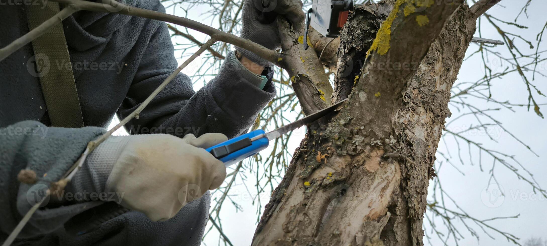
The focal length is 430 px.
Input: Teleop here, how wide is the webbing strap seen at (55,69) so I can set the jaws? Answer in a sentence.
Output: A gripper closing on the webbing strap seen at (55,69) needs an opening of about 6.0 centimeters.
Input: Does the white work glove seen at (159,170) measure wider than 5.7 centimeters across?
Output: Yep.
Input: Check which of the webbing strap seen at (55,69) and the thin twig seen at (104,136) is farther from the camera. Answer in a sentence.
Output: Of the webbing strap seen at (55,69) and the thin twig seen at (104,136), the more distant from the viewpoint is the webbing strap.
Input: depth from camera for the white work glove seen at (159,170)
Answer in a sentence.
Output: The distance from the camera to the white work glove seen at (159,170) is 54.7 centimeters.
